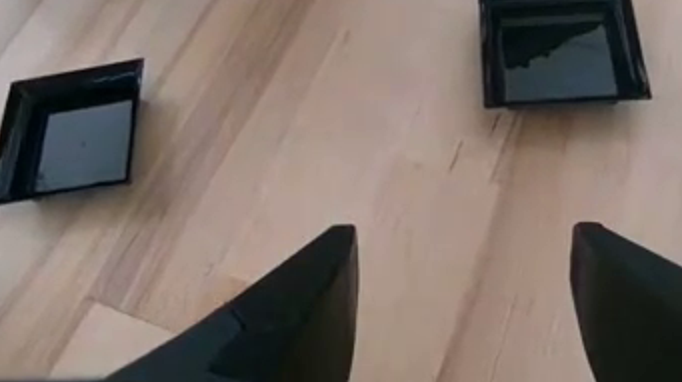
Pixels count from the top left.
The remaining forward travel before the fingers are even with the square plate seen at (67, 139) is 17.0 centimetres.
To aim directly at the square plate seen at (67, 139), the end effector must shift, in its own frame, down.
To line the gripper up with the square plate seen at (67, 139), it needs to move 16.2 centimetres left.
